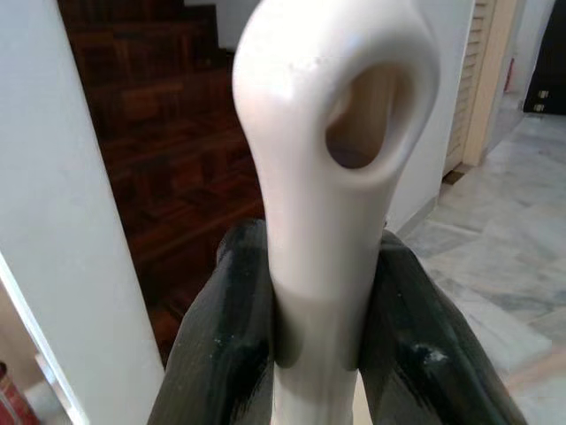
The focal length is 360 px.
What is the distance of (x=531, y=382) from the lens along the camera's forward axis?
90.9 cm

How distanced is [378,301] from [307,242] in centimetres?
1.9

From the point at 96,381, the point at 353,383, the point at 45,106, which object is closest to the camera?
the point at 353,383

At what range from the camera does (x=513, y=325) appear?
108.1 cm

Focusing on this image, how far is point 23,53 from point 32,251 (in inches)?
9.30

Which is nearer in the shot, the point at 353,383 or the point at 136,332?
the point at 353,383

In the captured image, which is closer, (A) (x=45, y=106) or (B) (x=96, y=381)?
(A) (x=45, y=106)

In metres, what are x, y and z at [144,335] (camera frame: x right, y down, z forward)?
(-0.249, 0.223, 0.640)

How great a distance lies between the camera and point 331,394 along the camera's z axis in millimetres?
82

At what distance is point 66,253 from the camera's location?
49.3 cm

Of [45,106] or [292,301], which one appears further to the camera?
[45,106]

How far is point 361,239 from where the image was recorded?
0.200ft

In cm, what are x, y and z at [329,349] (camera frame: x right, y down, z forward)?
(0.9, 2.8, 7.2)

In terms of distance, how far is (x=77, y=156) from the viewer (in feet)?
1.519

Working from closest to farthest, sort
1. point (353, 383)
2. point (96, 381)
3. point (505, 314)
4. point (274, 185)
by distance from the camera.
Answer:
point (274, 185) < point (353, 383) < point (96, 381) < point (505, 314)

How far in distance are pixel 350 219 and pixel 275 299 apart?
23 millimetres

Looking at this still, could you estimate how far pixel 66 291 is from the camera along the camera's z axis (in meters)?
0.511

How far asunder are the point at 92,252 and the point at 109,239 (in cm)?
2.9

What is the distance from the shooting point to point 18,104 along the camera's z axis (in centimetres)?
40.2

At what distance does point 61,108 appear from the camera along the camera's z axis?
43.3 centimetres

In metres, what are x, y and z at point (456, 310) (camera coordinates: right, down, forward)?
(0.030, 0.018, 0.063)

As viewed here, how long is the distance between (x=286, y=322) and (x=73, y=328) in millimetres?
585
